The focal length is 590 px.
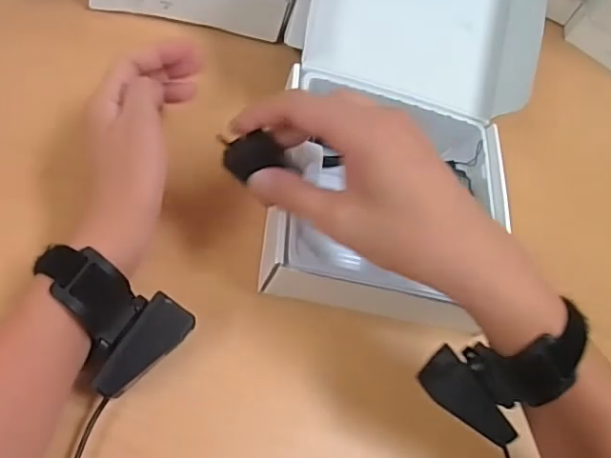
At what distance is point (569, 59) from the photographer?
0.673 meters

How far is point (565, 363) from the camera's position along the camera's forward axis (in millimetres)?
288

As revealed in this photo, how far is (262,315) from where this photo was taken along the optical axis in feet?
1.288

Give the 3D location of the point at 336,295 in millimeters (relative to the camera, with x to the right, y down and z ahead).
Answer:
(22, 46, 410)

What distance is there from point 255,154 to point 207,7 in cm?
21.1

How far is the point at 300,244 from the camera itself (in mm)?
378

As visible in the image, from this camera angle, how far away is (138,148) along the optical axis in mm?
337

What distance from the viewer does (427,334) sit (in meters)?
0.420

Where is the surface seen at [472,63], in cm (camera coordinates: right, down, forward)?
(14.1, -14.3, 46.9)

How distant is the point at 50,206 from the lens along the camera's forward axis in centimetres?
39.0

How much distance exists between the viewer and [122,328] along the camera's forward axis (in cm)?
32.6

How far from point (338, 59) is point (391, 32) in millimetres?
50

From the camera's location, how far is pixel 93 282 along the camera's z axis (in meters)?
0.311

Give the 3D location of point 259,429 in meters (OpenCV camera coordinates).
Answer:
(-0.028, 0.128, 0.358)
